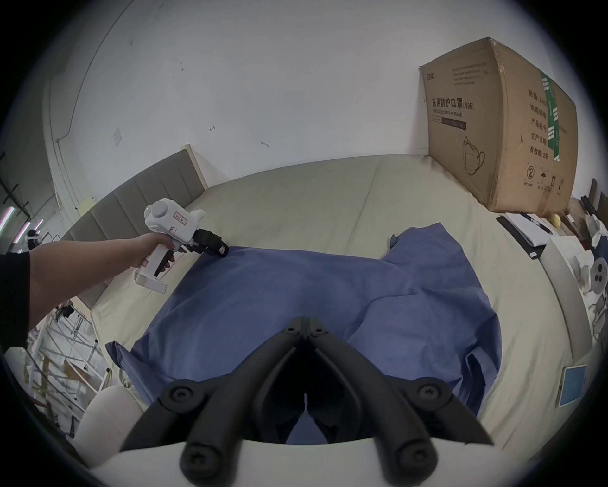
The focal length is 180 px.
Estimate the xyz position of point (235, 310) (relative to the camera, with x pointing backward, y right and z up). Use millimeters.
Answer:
(-290, -120, -117)

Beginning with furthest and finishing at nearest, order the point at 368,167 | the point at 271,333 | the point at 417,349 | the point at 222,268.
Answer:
the point at 368,167 → the point at 222,268 → the point at 271,333 → the point at 417,349

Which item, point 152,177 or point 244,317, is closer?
point 244,317

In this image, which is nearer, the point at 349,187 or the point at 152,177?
the point at 349,187

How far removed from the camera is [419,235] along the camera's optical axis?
313 mm

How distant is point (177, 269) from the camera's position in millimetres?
441

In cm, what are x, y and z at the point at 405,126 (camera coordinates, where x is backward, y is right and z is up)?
(-70.9, 52.9, 60.9)

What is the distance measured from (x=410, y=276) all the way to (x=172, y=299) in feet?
1.641

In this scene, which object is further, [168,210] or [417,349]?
[168,210]

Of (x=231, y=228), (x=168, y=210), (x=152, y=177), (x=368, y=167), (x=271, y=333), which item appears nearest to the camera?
(x=271, y=333)

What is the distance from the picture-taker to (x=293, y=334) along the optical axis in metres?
0.087

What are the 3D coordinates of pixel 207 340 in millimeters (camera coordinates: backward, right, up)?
(-246, -160, -162)

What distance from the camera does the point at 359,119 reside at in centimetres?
75.7

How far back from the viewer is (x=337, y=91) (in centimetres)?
68.4

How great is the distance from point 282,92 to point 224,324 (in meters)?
1.053

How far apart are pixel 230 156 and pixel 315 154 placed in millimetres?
573

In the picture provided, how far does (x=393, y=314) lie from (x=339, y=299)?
0.085 meters

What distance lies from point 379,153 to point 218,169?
3.502 feet

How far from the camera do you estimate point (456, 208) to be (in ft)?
1.181

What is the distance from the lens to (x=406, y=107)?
0.642 meters

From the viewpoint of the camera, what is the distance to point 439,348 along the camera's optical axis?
16.2cm

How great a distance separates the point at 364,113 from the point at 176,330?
1104 millimetres

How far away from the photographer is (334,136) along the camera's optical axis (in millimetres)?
854
